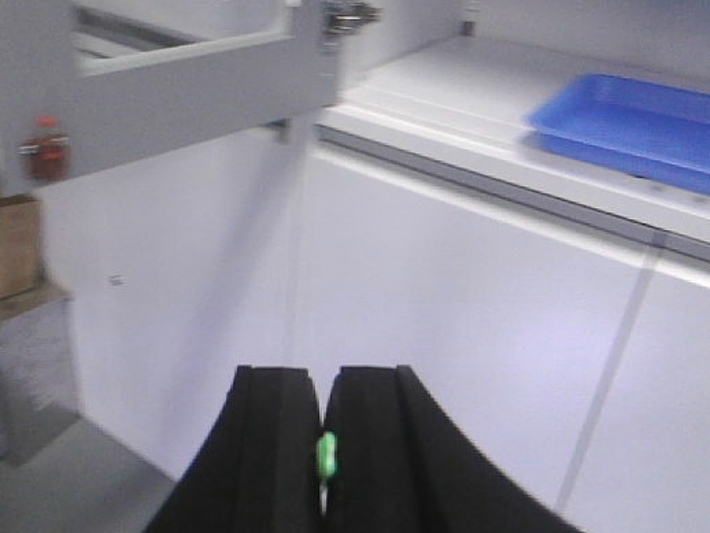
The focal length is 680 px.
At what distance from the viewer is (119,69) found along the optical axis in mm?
600

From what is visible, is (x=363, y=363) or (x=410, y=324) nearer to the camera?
(x=410, y=324)

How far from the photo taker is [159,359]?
125.6 centimetres

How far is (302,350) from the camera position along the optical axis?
1016 mm

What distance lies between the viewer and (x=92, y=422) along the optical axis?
1.526 meters

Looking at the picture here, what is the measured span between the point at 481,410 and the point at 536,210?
0.281 metres

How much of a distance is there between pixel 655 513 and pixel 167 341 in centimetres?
80.5

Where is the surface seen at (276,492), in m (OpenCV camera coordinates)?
(-0.010, 0.029, 0.087)

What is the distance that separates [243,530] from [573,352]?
745mm

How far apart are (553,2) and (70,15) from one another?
2.582 ft

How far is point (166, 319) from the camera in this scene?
119.1 centimetres

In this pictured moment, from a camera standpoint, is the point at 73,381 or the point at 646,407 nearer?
the point at 646,407

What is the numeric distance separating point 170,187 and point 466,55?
50.3cm

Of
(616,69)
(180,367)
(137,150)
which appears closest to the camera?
(137,150)

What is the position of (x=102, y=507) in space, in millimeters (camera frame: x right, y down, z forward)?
(-503, 479, 1354)

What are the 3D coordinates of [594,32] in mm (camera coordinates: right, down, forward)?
(369, -364, 1060)

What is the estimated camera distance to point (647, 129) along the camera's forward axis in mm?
809

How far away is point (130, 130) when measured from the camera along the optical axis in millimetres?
634

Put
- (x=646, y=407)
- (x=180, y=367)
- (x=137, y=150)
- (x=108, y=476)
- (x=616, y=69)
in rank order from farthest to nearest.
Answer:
(x=108, y=476), (x=180, y=367), (x=616, y=69), (x=646, y=407), (x=137, y=150)

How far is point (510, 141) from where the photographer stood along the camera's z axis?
760mm

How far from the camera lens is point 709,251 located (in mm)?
662

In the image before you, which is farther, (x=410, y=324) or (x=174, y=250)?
(x=174, y=250)

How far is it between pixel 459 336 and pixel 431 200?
17.8cm
